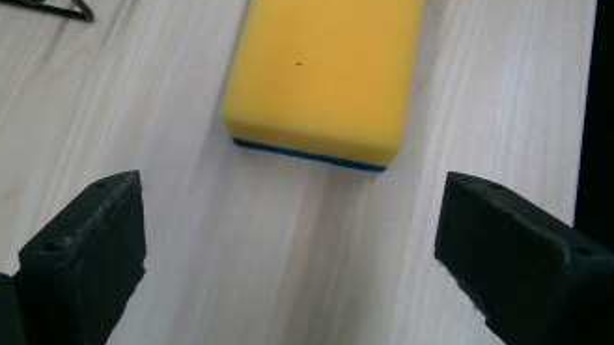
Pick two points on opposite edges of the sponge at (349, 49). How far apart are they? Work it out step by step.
Real size: about 6.8 cm
Endpoints: (242, 33), (413, 60)
Size in pixels = sqrt((413 - 242)^2 + (60 - 33)^2) = 173 px
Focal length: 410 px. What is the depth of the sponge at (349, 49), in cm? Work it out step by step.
Distance = focal length * real size / size in pixels = 410 * 6.8 / 173 = 16.1 cm
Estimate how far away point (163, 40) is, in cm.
20.9
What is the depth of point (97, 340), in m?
0.073
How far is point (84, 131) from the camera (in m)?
0.200
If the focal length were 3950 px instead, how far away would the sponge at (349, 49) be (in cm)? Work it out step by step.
Distance = focal length * real size / size in pixels = 3950 * 6.8 / 173 = 155.3 cm
